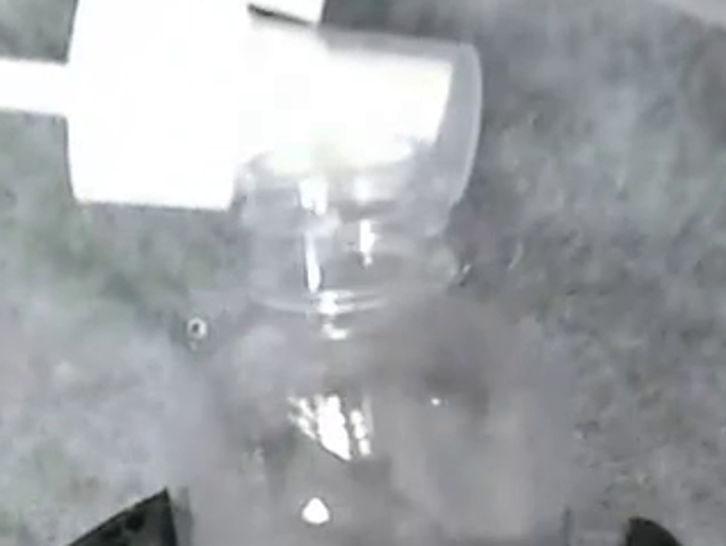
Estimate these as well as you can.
<question>How far into the scene is the spot at (211, 117), counting from the camera?</question>
<answer>114 mm.</answer>
<question>What's the range from the camera to the spot at (87, 526)?</question>
<answer>137 mm.</answer>
<question>Please compute the straight-line distance between the spot at (635, 113) and the spot at (211, 117).</question>
<answer>53 mm.</answer>
<question>Is the spot at (3, 12) less than 250 mm out from the lens?</question>
<answer>Yes.</answer>
<question>Give the depth of the spot at (567, 30) relative to the camera.</question>
<answer>129 mm.</answer>
<question>From where this photo was taken, how far away is the spot at (39, 215)?</question>
<answer>128 mm.</answer>
